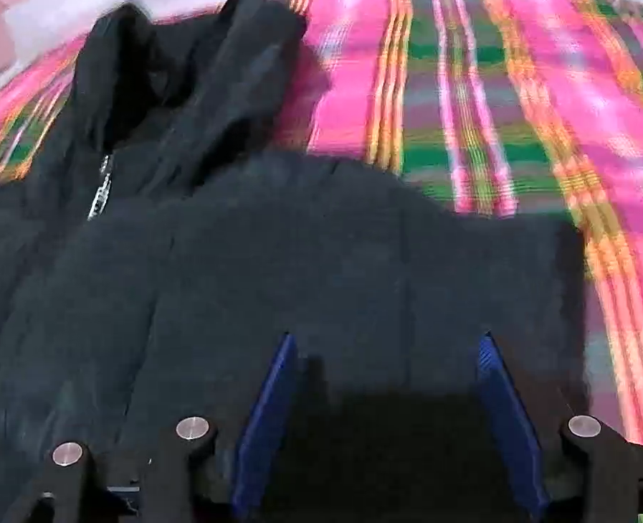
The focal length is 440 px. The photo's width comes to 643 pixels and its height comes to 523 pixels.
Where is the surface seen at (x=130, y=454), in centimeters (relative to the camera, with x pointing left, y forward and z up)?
(3.8, 7.4, -3.7)

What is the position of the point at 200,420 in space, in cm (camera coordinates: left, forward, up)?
(2.4, 8.0, -3.1)

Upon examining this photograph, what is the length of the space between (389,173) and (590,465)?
0.202m

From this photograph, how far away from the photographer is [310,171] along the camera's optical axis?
0.251 m

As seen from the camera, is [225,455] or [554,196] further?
[554,196]

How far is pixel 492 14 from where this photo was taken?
0.470 meters

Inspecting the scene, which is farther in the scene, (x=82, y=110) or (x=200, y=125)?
(x=82, y=110)

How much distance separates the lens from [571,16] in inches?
17.12

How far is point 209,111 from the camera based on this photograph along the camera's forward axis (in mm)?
269

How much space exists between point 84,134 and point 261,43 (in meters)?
0.168

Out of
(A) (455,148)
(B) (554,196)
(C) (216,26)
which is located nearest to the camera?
(B) (554,196)

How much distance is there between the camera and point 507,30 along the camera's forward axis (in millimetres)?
434

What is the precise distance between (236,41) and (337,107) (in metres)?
0.119

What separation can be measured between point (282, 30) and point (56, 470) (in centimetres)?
30.4

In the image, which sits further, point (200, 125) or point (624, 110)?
point (624, 110)

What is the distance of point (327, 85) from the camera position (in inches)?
15.60

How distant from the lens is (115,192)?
0.933ft

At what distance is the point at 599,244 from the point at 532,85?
209 mm

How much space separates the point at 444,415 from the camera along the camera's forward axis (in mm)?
109

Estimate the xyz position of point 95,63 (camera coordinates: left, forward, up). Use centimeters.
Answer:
(21.5, 34.1, 17.5)

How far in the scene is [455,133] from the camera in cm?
32.4

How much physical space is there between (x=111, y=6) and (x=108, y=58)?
18.83 inches

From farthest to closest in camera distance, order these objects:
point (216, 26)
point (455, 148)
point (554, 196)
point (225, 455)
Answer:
point (216, 26), point (455, 148), point (554, 196), point (225, 455)
